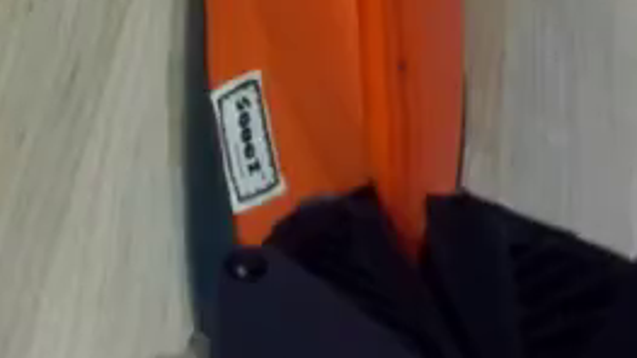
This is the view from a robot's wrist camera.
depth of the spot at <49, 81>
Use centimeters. 28.9 cm
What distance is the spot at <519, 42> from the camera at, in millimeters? 334 mm
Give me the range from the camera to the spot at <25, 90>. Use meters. 0.286 m
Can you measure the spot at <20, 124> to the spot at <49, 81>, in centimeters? 1.9 cm
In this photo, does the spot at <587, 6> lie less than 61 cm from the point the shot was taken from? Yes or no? Yes
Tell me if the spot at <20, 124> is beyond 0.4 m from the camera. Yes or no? No
